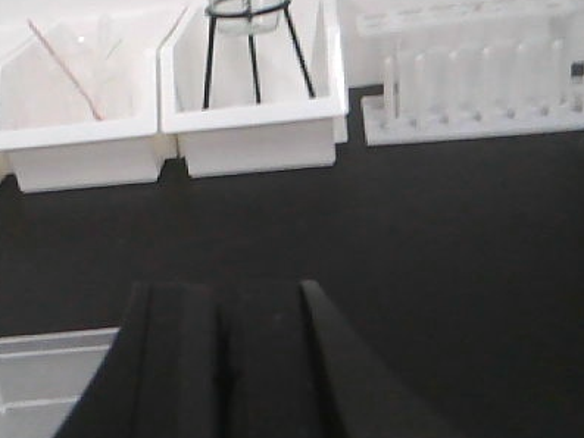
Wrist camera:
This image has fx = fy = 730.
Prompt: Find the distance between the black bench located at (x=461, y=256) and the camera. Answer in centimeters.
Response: approx. 48.8 centimeters

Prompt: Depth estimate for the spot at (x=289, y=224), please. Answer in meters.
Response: approx. 0.548 meters

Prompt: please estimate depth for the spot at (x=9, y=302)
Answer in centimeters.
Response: approx. 49.0 centimeters

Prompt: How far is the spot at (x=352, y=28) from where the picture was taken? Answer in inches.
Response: approx. 31.0 inches

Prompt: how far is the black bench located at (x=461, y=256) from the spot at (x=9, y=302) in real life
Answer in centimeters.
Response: approx. 30.2 centimeters

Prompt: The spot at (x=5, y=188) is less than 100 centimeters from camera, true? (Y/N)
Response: Y

